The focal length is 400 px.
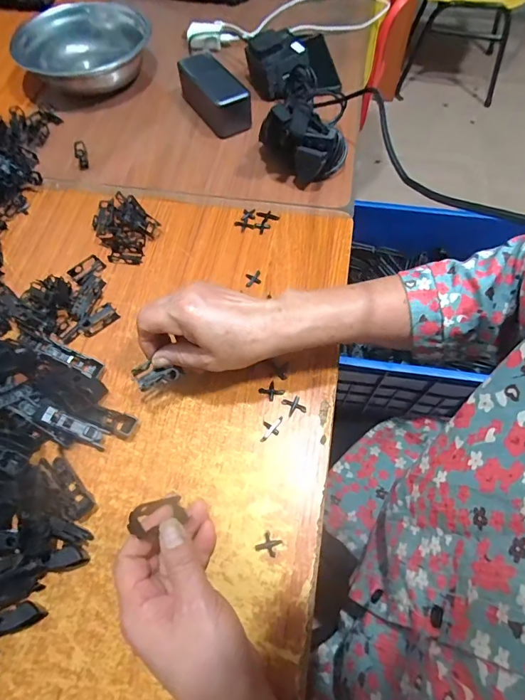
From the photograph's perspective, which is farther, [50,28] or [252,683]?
[50,28]

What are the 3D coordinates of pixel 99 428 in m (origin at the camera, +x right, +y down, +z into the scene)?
(-0.153, 0.074, 0.377)

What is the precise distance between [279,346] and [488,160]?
64.05 inches

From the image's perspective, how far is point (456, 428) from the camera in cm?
27.8

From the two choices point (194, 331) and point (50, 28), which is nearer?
point (194, 331)

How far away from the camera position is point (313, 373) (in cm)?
40.3

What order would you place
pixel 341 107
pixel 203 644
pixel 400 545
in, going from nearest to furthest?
pixel 203 644 → pixel 400 545 → pixel 341 107

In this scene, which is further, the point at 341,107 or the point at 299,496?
the point at 341,107

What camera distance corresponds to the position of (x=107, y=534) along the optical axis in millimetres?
342

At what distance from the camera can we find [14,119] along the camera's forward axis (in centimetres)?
59.8

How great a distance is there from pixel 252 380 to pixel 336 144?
32.7 centimetres

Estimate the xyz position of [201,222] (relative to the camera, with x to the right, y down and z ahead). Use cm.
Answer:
(-7.5, -15.8, 50.0)

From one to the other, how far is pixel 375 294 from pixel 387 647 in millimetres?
272

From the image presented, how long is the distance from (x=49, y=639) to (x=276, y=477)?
8.39 inches

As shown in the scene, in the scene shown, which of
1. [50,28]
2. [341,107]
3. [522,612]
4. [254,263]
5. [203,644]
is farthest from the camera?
[50,28]

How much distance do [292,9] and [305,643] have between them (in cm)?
95.7

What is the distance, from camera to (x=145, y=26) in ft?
2.160

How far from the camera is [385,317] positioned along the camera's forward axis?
0.335 meters

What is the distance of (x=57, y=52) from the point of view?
0.667 metres

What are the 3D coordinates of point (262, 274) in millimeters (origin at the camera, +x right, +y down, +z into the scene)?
(0, -86, 461)

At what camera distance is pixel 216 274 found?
18.36 inches

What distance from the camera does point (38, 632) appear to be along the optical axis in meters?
0.312

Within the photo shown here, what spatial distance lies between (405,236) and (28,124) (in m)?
0.781
